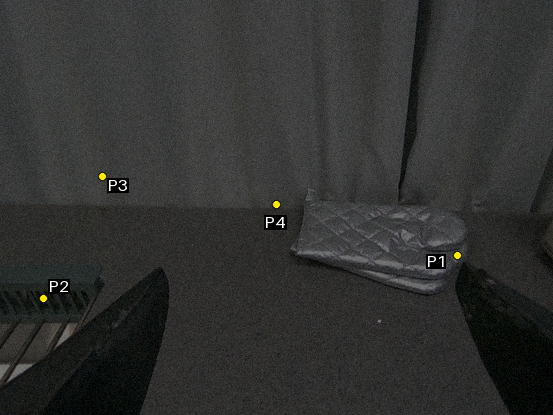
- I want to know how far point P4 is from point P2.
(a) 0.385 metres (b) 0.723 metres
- a
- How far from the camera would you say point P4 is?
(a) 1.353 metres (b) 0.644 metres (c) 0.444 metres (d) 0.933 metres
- b
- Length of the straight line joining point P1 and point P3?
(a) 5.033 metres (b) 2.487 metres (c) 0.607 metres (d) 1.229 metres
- c
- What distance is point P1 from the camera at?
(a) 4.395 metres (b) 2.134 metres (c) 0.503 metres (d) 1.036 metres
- c
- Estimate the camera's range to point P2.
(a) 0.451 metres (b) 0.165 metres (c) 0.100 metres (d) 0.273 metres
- a
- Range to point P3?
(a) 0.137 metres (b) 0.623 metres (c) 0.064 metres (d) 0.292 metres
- b
